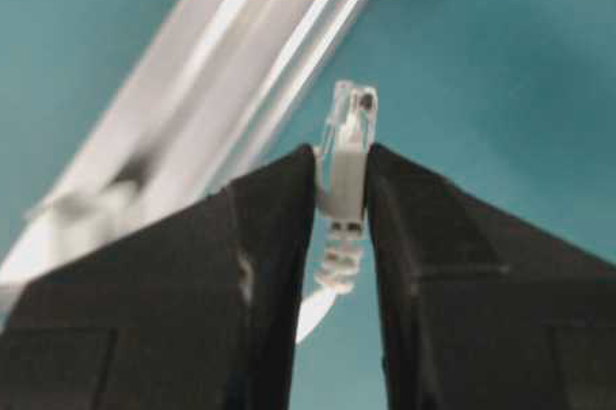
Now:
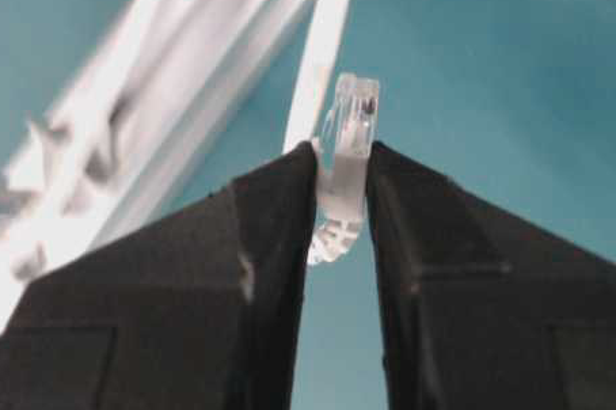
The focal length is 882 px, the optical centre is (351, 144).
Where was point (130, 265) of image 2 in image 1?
on the gripper
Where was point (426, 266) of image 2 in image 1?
on the gripper
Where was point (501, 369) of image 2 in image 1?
on the gripper
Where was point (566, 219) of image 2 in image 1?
out of view
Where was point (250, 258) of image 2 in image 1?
on the gripper
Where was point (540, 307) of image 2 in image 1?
on the gripper
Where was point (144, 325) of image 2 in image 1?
on the gripper
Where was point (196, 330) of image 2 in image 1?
on the gripper
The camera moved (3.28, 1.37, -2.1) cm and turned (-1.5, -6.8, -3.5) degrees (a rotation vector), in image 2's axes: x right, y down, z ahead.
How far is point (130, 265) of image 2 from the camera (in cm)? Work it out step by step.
Same point in image 1: it moves with the camera, so can't triangulate
Depth ≈ 8.7 cm
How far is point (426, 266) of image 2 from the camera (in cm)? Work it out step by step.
Same point in image 1: it moves with the camera, so can't triangulate
Depth ≈ 8.8 cm
